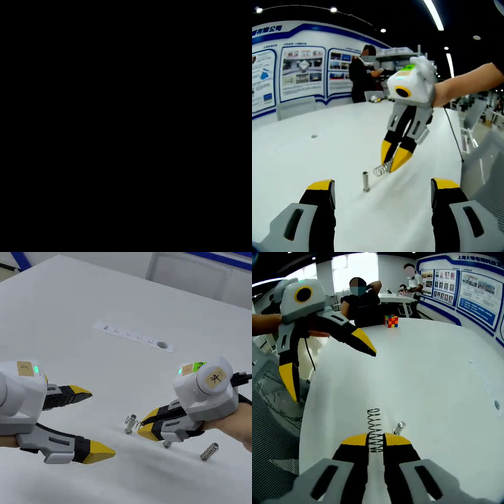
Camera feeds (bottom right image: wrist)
I want to know how far the spring @ (374,428) is from the camera. In centimeters, please.
Answer:
20.1
Compute the depth of the upright pin @ (399,425) in camera coordinates. In centimeters, please.
Answer:
15.0
What's the camera's distance to the surface at (462,370)? In centimeters, please.
Answer:
31.2
What's the distance from my viewpoint to the surface at (408,371)? In centimeters, please.
Answer:
30.6
Of the surface at (305,445) and the surface at (390,374), which one is farther from the camera?
Answer:
surface at (390,374)
